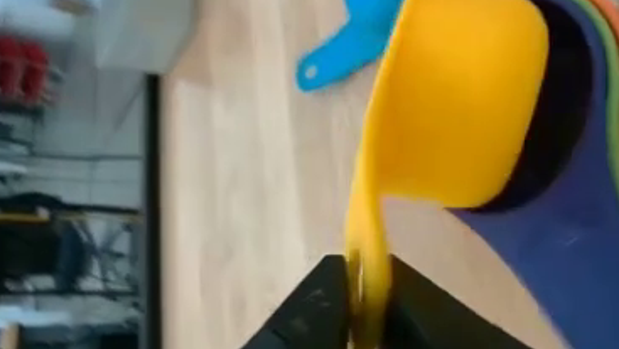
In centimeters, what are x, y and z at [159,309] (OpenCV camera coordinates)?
(-16.7, 15.0, 60.4)

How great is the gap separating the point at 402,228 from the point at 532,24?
0.524 feet

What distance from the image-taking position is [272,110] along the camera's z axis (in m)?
0.435

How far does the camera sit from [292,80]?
413 millimetres

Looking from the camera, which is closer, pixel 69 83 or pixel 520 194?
pixel 520 194

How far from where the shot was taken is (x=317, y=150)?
37.0cm

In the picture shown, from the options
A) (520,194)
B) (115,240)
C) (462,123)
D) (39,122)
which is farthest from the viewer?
(39,122)

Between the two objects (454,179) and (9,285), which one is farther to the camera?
(9,285)

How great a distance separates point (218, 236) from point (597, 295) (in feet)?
1.277

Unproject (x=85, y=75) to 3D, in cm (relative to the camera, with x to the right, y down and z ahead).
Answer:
(-207.2, -91.7, 507.9)

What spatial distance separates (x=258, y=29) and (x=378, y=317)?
1.366ft

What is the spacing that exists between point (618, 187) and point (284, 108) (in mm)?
302

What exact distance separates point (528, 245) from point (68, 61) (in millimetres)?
5523

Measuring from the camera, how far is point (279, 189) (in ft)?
1.344

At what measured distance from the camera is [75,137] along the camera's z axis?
489.6 cm

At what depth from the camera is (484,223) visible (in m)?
0.169

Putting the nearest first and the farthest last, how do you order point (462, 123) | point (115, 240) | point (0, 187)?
point (462, 123)
point (0, 187)
point (115, 240)

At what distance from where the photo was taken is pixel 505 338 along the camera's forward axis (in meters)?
0.070

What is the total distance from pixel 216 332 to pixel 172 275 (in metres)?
0.135

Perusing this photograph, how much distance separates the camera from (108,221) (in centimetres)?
363.8

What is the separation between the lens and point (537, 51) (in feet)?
0.462

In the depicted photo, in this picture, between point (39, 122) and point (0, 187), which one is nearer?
point (0, 187)

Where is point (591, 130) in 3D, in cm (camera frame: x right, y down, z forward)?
(7.5, -1.2, 14.4)
